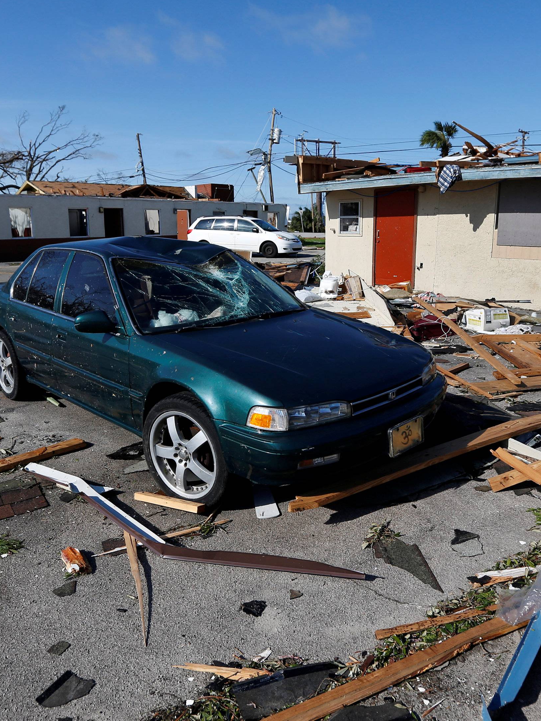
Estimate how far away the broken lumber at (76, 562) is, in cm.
323.2
